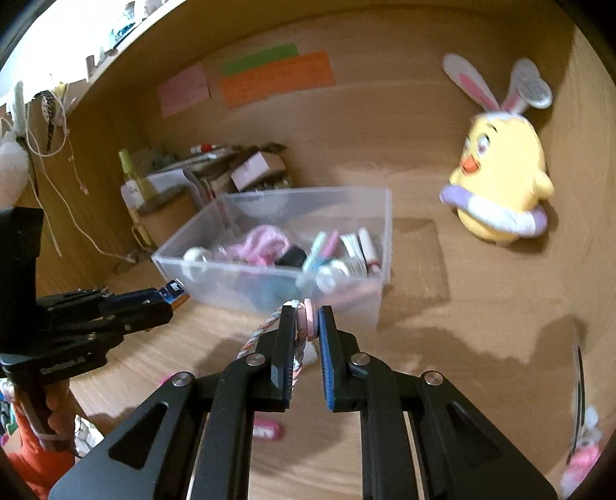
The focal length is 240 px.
Q: Between the surface at x=176, y=325 and the surface at x=300, y=290, what's closest to the camera?
A. the surface at x=176, y=325 B. the surface at x=300, y=290
A: B
Q: Depth comparison between the surface at x=364, y=359 and the surface at x=312, y=375: which is farther?
A. the surface at x=312, y=375 B. the surface at x=364, y=359
A: A
Q: camera to the surface at x=470, y=371 longer than camera to the surface at x=419, y=93?
A. Yes B. No
A: B
Q: How far does the surface at x=375, y=201 lie from the point of view of this shot?
A. 0.288 m B. 0.143 m C. 0.035 m D. 0.071 m
A: A
Q: Estimate the true distance between the surface at x=375, y=201 and the surface at x=470, y=371.
A. 0.106 m B. 0.224 m C. 0.993 m D. 0.471 m
A: B
Q: Determine the distance from the surface at x=312, y=375 to the surface at x=364, y=359.
A. 0.210 m B. 0.135 m C. 0.086 m D. 0.055 m
A: B
